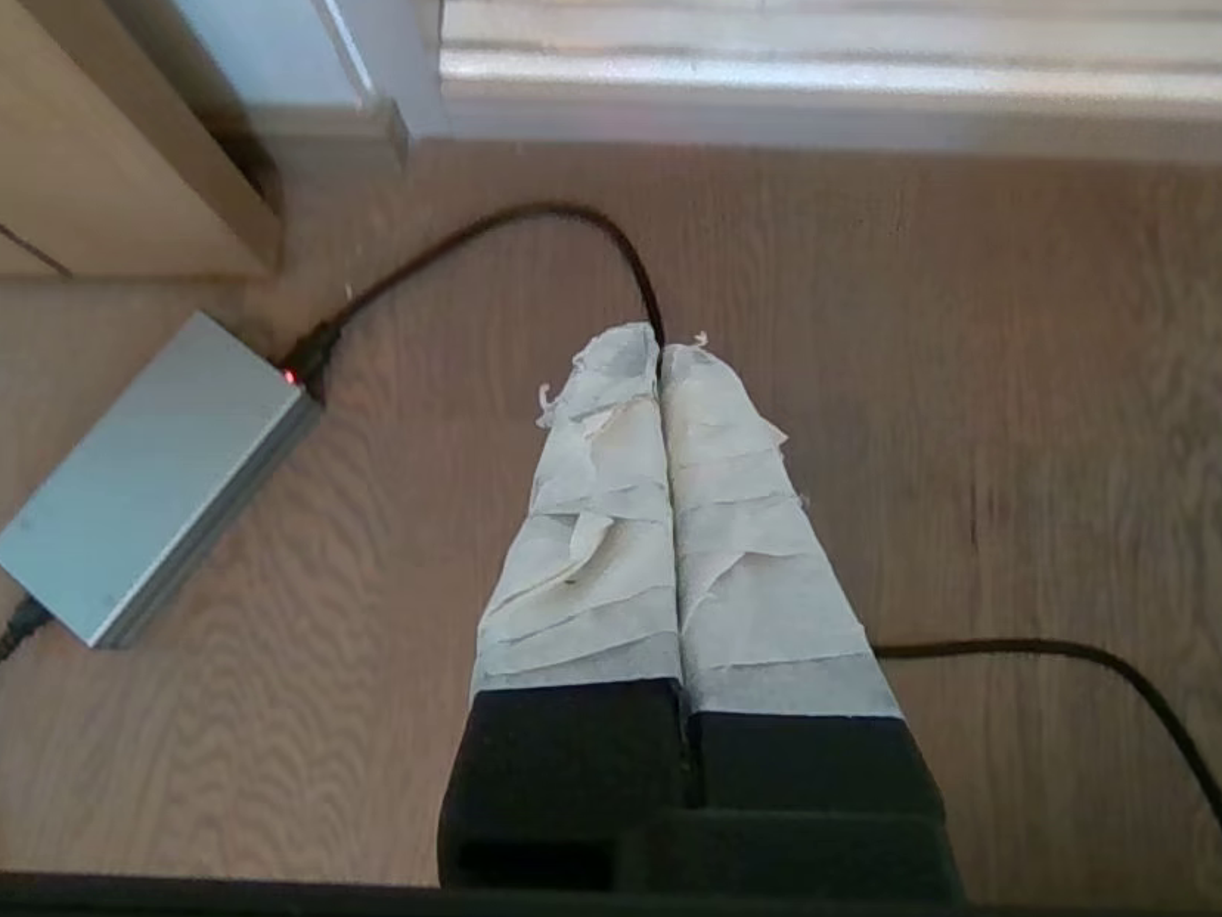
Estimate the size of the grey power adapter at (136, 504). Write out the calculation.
True size ≈ 20.5 cm
Edges: (46, 607), (264, 360)
Size in the image = √((264 − 46)² + (607 − 360)²) = 329 px
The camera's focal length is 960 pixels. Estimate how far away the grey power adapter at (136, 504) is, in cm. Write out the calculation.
Depth = focal length × true size / size in the image = 960 × 20.5 / 329 = 59.8 cm
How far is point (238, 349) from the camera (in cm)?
63.0
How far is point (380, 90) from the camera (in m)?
0.66
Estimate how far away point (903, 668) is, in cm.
61.8
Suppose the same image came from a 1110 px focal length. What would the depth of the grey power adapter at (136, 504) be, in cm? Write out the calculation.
Depth = focal length × true size / size in the image = 1110 × 20.5 / 329 = 69.2 cm
